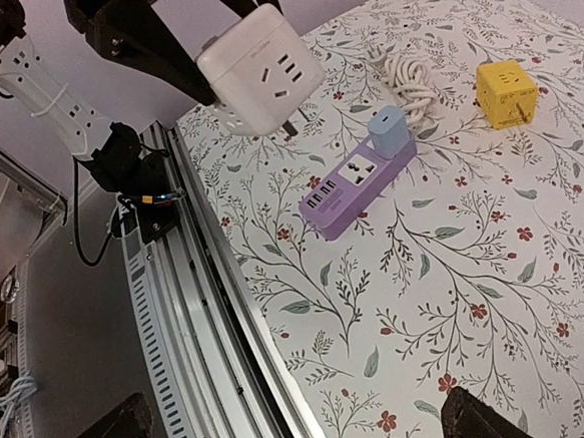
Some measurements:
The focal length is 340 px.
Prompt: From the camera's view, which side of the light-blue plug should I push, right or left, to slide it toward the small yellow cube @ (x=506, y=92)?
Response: left

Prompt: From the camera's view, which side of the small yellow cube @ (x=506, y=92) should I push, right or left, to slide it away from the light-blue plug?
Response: left

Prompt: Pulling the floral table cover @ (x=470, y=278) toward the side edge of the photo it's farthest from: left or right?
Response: left

